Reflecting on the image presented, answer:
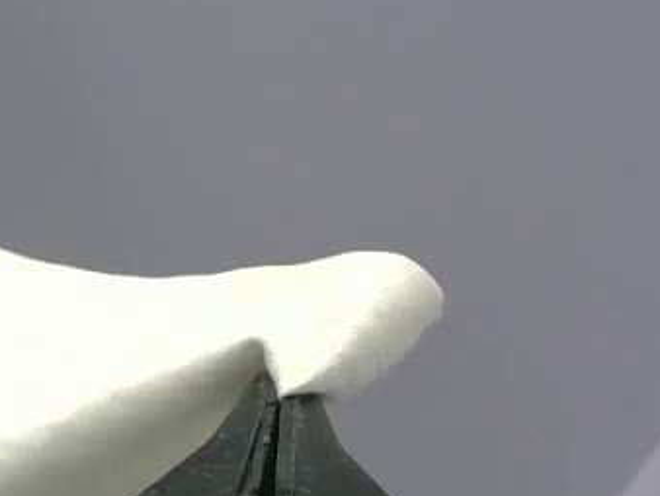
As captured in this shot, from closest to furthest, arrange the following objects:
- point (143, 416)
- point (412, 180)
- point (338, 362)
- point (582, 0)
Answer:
1. point (338, 362)
2. point (143, 416)
3. point (582, 0)
4. point (412, 180)

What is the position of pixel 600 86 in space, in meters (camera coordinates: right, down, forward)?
(0.225, -0.133, 0.652)

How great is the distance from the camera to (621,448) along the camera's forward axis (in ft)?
2.521

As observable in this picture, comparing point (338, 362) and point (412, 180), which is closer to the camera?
point (338, 362)

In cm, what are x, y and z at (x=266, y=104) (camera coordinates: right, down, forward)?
(-6.0, -13.3, 72.5)

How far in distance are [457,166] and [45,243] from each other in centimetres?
45.7

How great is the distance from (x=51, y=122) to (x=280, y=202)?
0.252 metres

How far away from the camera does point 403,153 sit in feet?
2.335

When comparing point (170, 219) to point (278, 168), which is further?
point (170, 219)

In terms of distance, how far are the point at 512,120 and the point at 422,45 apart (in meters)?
0.101

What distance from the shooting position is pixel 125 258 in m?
0.825

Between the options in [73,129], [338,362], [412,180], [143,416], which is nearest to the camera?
[338,362]

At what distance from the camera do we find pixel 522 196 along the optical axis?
70.1 cm

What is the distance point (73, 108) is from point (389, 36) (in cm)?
32.8

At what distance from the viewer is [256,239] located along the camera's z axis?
78.1cm

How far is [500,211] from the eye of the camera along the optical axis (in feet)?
2.333

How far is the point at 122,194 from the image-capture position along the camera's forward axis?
0.797 meters

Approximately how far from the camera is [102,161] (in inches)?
31.06

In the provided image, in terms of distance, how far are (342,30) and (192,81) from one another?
15.4cm

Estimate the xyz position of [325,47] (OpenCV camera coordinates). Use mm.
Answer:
(-5, -177, 693)

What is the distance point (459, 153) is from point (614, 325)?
22.0cm

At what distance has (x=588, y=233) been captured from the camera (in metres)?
0.699

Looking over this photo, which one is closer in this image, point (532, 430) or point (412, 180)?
point (412, 180)
